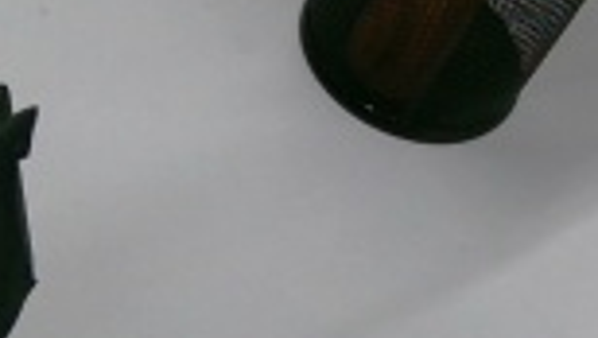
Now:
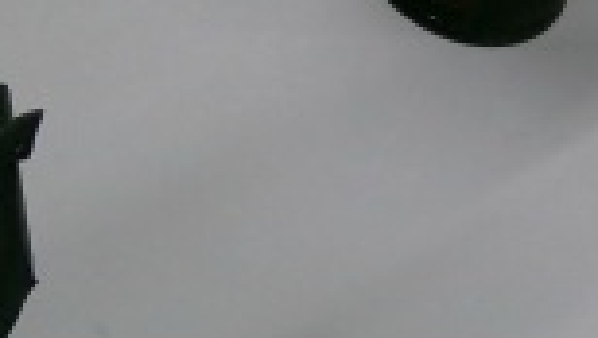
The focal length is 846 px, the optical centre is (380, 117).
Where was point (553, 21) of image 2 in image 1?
[500, 120]
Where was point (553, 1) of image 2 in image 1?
[502, 99]
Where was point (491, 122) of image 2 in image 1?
[426, 231]
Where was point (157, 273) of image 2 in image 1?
out of view
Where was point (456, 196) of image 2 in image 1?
[380, 317]
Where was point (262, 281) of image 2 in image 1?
out of view
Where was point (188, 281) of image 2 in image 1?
out of view
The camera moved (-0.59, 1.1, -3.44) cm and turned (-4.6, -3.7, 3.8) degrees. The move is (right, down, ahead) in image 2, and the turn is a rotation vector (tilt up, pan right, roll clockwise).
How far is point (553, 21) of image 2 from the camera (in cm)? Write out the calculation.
In image 1: (500, 120)
Lens distortion: small
Without the rotation = (500, 120) rotated by (4.6, 3.7, -3.8) degrees = (554, 42)
Disparity in y = 42 − 21 = 21 px
Pixels from centre = 42 − 117 = -75 px
Depth = (focal length × move down − pixels from centre × move ahead) ÷ disparity = (846 × 1.1 − (-75) × (-3.44)) ÷ 21 = (930.6 − 258) ÷ 21 = 672.6 ÷ 21 = 32.0 cm
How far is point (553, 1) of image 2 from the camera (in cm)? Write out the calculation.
In image 1: (502, 99)
Lens distortion: small
Without the rotation = (502, 99) rotated by (4.6, 3.7, -3.8) degrees = (555, 20)
Disparity in y = 20 − 1 = 19 px
Pixels from centre = 20 − 117 = -97 px
Depth = (focal length × move down − pixels from centre × move ahead) ÷ disparity = (846 × 1.1 − (-97) × (-3.44)) ÷ 19 = (930.6 − 333.68) ÷ 19 = 596.92 ÷ 19 = 31.4 cm
